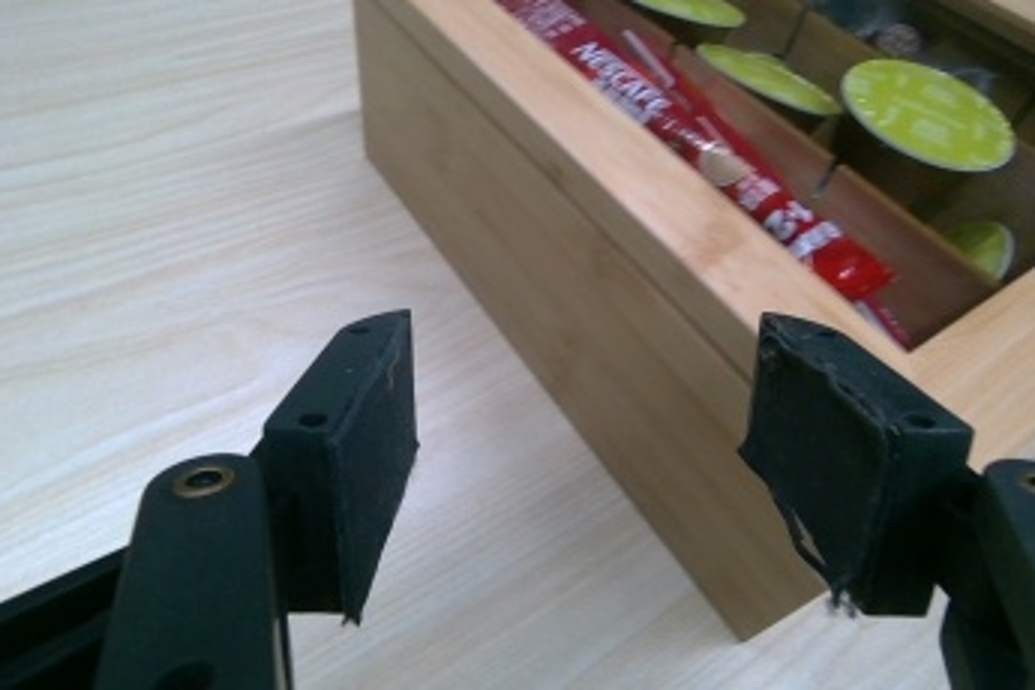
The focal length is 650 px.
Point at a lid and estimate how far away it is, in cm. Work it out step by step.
Location: (916, 106)
Endpoints: (847, 74), (1010, 155)
Span in pixels = √((1010 - 847)² + (155 - 74)²) = 182 px
Actual span ≈ 5.4 cm
Depth = focal length · actual span / span in pixels = 650 · 5.4 / 182 = 19.3 cm
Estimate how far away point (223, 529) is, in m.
0.060
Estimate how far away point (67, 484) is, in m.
0.177
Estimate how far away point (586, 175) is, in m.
0.151
